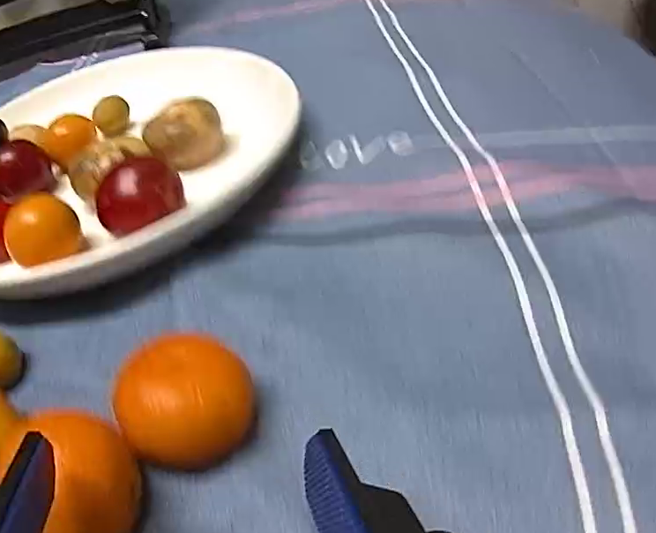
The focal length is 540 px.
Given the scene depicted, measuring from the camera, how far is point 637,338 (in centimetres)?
18.7

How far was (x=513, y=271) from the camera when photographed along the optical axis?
8.53 inches

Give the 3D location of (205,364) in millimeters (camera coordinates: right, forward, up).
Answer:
(-36, 158, -29)

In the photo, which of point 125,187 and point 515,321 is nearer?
point 515,321

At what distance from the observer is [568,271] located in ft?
0.700

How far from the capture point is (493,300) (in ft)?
0.680

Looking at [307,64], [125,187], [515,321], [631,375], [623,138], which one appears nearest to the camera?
[631,375]

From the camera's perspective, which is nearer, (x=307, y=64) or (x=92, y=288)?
(x=92, y=288)

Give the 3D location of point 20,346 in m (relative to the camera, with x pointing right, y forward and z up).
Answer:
(-0.133, 0.208, -0.034)

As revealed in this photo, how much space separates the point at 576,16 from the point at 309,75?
0.964 feet

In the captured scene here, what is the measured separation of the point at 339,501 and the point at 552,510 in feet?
0.288

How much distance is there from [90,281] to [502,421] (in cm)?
17.0

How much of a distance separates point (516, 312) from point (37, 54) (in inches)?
23.71

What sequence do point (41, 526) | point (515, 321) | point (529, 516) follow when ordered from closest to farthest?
point (41, 526) < point (529, 516) < point (515, 321)

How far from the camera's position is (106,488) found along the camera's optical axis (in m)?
0.128

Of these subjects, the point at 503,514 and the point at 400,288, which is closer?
the point at 503,514

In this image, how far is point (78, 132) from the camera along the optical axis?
0.296 m

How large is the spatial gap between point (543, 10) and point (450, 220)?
0.349m

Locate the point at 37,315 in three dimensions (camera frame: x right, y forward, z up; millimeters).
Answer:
(-131, 221, -22)

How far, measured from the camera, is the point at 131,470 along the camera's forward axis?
0.140 metres

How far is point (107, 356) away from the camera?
201mm

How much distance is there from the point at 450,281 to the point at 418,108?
0.145 meters

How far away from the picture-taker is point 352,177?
0.897 feet
